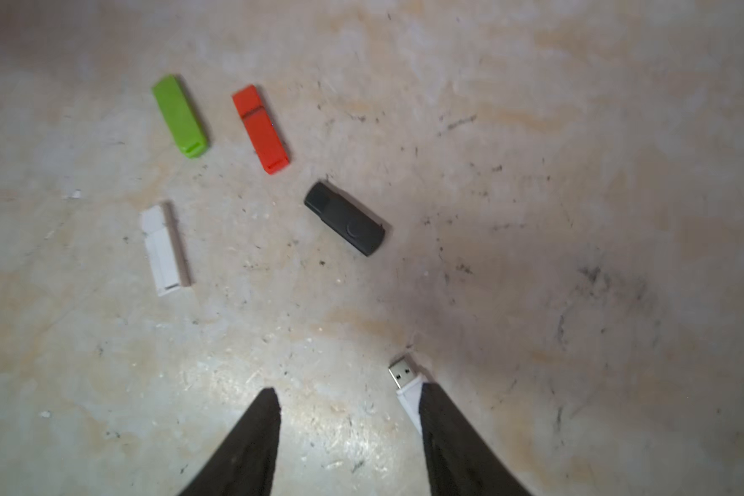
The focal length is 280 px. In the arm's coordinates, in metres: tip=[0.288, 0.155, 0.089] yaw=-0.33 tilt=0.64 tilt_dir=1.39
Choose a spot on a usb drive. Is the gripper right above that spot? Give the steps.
Usb drive: at (405, 380)
Spot straight below the gripper: (362, 362)
Gap right in the picture: about 0.024 m
Gap up in the picture: about -0.008 m
Picture right, in the arm's axes = (cos(yaw), sin(yaw)) = (cos(-0.33), sin(-0.33)) = (0.946, -0.324)
Picture up, in the arm's axes = (-sin(yaw), cos(yaw)) = (0.324, 0.946)
Move = gap right * picture right + gap up * picture up = 0.024 * (0.946, -0.324) + (-0.008) * (0.324, 0.946) = (0.020, -0.015) m
Goal = tip + move = (0.288, 0.155) + (0.020, -0.015) = (0.308, 0.140) m
Distance to move = sqrt(0.020^2 + (-0.015)^2) = 0.025 m
Lined up (within 0.02 m)? 0.025 >= 0.02, so no
